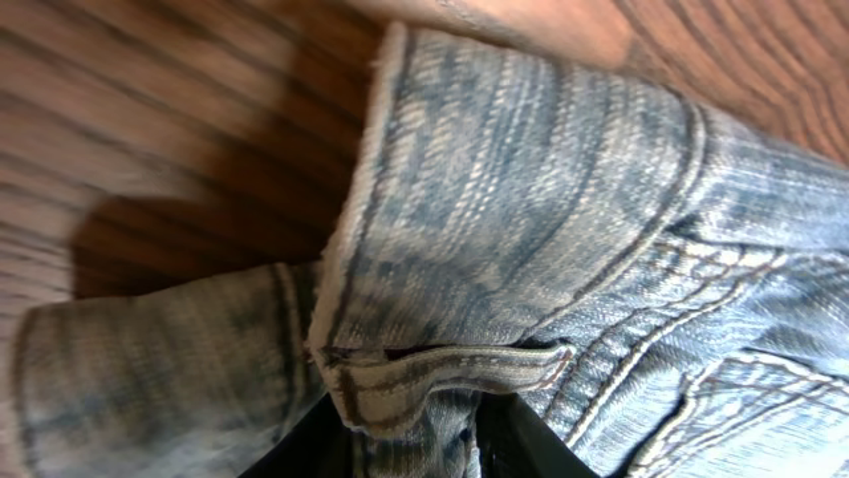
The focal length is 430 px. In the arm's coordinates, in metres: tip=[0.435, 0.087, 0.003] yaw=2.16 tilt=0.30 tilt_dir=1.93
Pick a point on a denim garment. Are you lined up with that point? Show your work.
Denim garment: at (588, 259)
Going straight down, the gripper lands at: (421, 392)
Error right in the picture ≈ 0.034 m
Error up in the picture ≈ 0.030 m
Picture right, in the arm's axes = (cos(yaw), sin(yaw)) = (cos(2.16), sin(2.16)) = (-0.556, 0.831)
Picture up, in the arm's axes = (-sin(yaw), cos(yaw)) = (-0.831, -0.556)
Move = error right × picture right + error up × picture up = 0.034 × (-0.556, 0.831) + 0.030 × (-0.831, -0.556) = (-0.044, 0.012) m
Goal = tip + move = (0.435, 0.087) + (-0.044, 0.012) = (0.391, 0.099) m
Length of the move = √((-0.044)² + 0.012²) = 0.046 m
Lined up (within 0.02 m)? 0.046 ≥ 0.02, so no
